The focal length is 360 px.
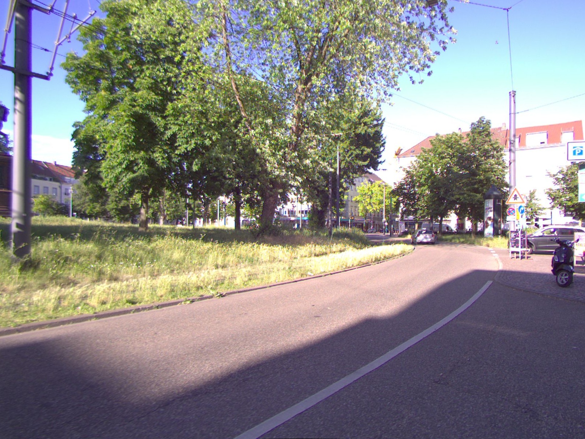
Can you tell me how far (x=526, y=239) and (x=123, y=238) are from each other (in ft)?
68.3

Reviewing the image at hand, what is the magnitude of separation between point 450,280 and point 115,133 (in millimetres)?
19092

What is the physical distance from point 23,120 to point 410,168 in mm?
52761

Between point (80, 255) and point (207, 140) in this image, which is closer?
point (80, 255)

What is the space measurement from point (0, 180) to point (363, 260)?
33.4m

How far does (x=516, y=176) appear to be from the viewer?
221 feet

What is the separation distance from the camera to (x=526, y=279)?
9349mm

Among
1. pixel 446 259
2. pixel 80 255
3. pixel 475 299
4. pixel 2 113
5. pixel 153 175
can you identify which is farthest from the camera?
pixel 2 113

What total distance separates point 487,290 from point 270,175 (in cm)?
1341

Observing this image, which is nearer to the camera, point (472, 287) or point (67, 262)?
point (472, 287)

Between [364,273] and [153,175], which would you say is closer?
[364,273]

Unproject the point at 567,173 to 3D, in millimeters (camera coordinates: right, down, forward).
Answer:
(25982, -4188, 33215)

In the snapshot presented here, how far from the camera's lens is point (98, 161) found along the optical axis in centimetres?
2257

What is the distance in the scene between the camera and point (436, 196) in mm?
47139

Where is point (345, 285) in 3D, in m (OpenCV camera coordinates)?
(1.29, 1.54, 8.65)

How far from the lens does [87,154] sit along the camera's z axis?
26.2m

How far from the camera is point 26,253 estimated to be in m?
9.74

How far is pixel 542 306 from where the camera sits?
648cm

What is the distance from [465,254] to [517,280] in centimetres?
908

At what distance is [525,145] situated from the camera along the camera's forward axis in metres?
65.9

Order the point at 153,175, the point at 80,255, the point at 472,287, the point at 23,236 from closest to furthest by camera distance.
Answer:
the point at 472,287 → the point at 23,236 → the point at 80,255 → the point at 153,175

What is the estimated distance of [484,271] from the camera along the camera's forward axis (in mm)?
11257

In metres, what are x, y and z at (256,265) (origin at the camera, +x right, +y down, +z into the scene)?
(-1.24, 1.53, 12.40)
